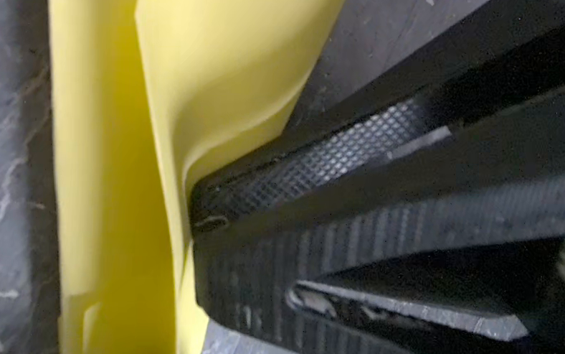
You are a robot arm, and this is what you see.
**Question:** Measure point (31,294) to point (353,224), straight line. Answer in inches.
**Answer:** Around 2.1 inches, point to point.

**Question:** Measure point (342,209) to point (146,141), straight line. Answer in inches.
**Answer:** Around 1.4 inches, point to point.

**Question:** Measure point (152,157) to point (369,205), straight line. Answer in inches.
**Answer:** Around 1.5 inches, point to point.

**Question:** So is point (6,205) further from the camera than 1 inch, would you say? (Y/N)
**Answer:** Y.

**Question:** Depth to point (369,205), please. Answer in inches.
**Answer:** It's roughly 2.9 inches from the lens.

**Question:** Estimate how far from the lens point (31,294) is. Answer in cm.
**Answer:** It's roughly 7.5 centimeters from the lens.

